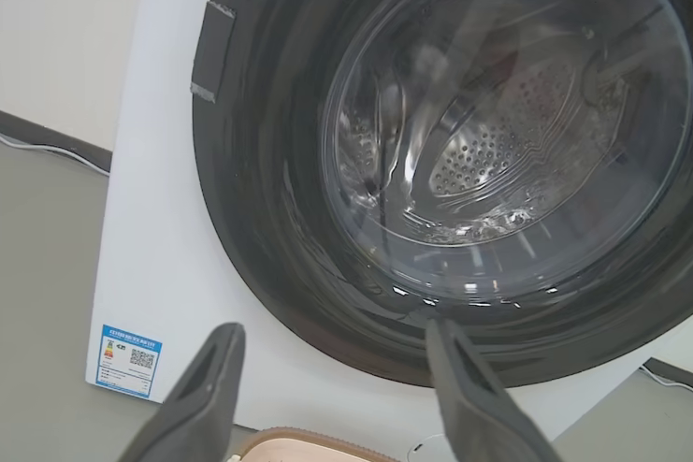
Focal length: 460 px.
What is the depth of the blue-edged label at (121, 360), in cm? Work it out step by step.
Physical size ≈ 7.9 cm
Edge pixels: (99, 354), (155, 369)
Size in the image = sqrt((155 - 99)^2 + (369 - 354)^2) = 58 px
Depth = focal length * physical size / size in the image = 460 * 7.9 / 58 = 62.7 cm
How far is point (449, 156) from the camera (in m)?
0.462
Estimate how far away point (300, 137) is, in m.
0.419
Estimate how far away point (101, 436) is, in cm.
62.2
